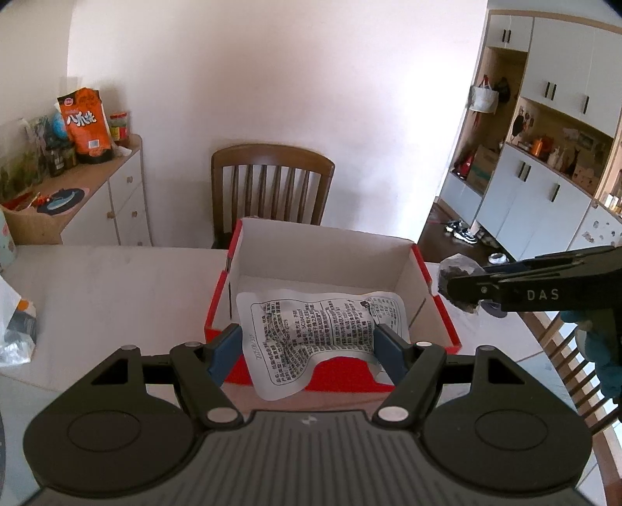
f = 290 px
Need the closer of the wooden chair seen at (272, 187) and the open red-and-white cardboard box seen at (331, 249) to the camera. Return JSON. Answer: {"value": "open red-and-white cardboard box"}
What's the additional depth of the point at (216, 112) compared with the white printed packet seen at (323, 331), in inches? Return JSON. Answer: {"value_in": 29.9}
What distance is the bag seen at (455, 273) from the camera at, in inches? Return JSON. Answer: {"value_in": 8.2}
Looking at this photo, what's the depth of the point at (432, 171), in inches? Return JSON. Answer: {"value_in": 47.0}
The bag seen at (455, 273) and the wooden chair seen at (272, 187): distance, in inches? Return JSON. Answer: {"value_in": 38.7}
Which object, the point at (135, 384) or the point at (481, 236), has more distance to the camera? Return JSON. Answer: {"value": "point at (481, 236)"}
From where this photo was taken, how far away is the point at (528, 101), in inches? Return JSON. Answer: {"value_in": 65.9}
